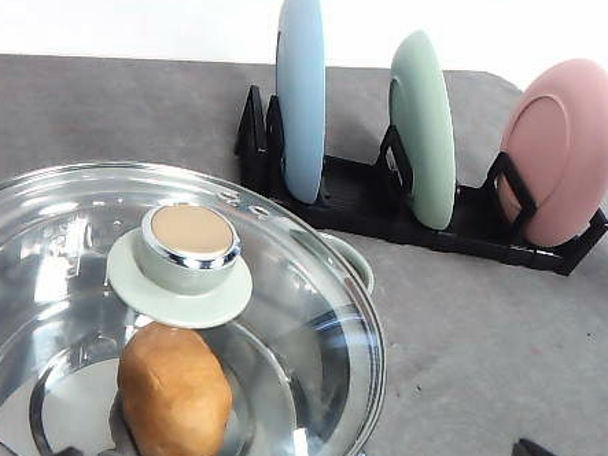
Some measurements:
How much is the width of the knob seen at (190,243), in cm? 6.7 cm
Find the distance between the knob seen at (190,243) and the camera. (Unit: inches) 11.2 in
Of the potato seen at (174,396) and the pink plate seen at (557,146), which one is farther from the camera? the pink plate
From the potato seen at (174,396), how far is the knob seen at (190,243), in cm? 9.6 cm
